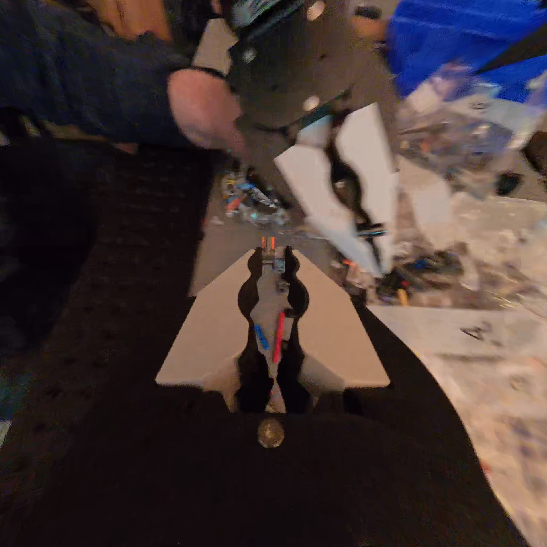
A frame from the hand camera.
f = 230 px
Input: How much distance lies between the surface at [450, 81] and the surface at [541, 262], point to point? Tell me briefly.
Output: They're about 0.320 m apart.
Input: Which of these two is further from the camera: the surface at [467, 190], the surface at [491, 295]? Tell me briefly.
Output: That's the surface at [467, 190].
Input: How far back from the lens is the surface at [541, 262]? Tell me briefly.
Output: 0.263 m, roughly.
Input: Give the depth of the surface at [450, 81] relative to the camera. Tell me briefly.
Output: 0.373 m, roughly.
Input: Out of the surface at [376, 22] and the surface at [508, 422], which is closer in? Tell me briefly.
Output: The surface at [508, 422].
